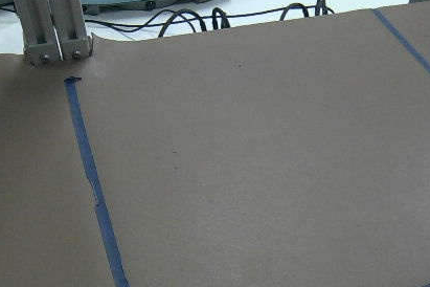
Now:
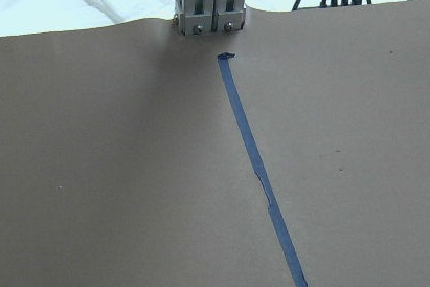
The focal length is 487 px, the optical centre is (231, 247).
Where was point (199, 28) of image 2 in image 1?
[46, 57]
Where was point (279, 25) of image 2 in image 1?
[128, 50]
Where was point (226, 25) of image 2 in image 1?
[74, 53]
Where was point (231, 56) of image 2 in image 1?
[78, 79]
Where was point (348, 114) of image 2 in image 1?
[190, 120]
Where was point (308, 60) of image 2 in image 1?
[155, 77]
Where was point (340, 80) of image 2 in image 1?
[185, 92]
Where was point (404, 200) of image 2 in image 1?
[237, 190]
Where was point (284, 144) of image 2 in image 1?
[120, 149]
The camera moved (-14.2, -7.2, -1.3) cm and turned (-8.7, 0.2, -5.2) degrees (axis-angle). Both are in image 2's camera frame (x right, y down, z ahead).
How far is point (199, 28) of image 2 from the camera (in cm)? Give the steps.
Same point in image 1: (46, 57)
Lens distortion: small
Without the rotation = (46, 57) rotated by (8.7, -0.2, 5.2) degrees = (52, -53)
Shift in x = 52 - 199 = -147 px
Pixels from centre = 52 - 231 = -179 px
Depth = (focal length · move right - pixels from centre · move ahead) / shift = (487 · (-14.2) - (-179) · (-1.3)) / (-147) = (-6915.4 - 232.7) / (-147) = -7148.1 / (-147) = 48.6 cm
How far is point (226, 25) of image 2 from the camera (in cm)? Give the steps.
Same point in image 1: (74, 53)
Lens distortion: small
Without the rotation = (74, 53) rotated by (8.7, -0.2, 5.2) degrees = (83, -54)
Shift in x = 83 - 226 = -143 px
Pixels from centre = 83 - 231 = -148 px
Depth = (focal length · move right - pixels from centre · move ahead) / shift = (487 · (-14.2) - (-148) · (-1.3)) / (-143) = (-6915.4 - 192.4) / (-143) = -7107.8 / (-143) = 49.7 cm
